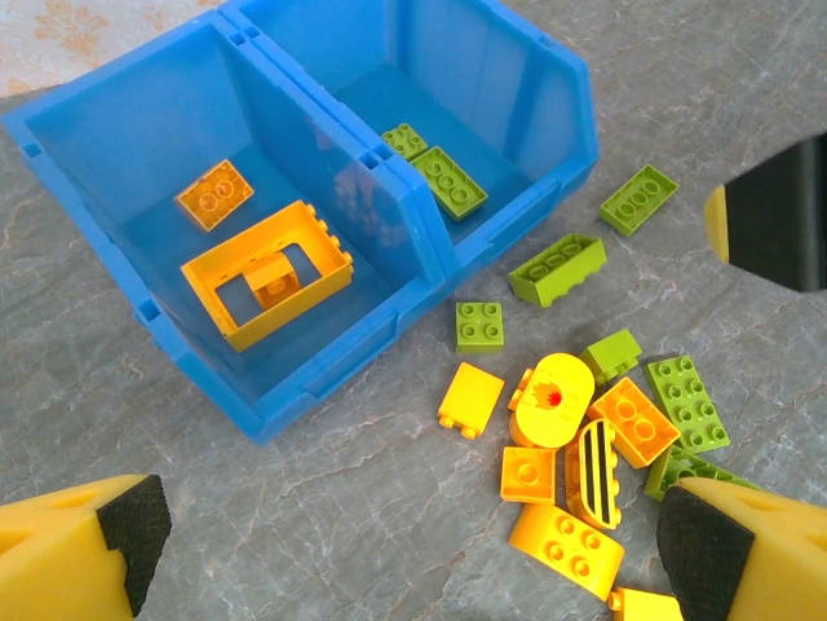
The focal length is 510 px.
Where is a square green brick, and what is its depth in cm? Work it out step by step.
Pixel: (481, 330)
Endpoints: (480, 303), (480, 352)
Apparent span = 352 - 303 = 49 px
Actual span ≈ 3.4 cm
Distance from the camera = focal length · actual span / apparent span = 510 · 3.4 / 49 = 35.4 cm
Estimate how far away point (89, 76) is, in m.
0.315
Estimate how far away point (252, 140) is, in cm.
42.7
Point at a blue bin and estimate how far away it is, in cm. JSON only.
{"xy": [234, 87], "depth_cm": 37.8}
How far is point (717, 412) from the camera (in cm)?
34.7
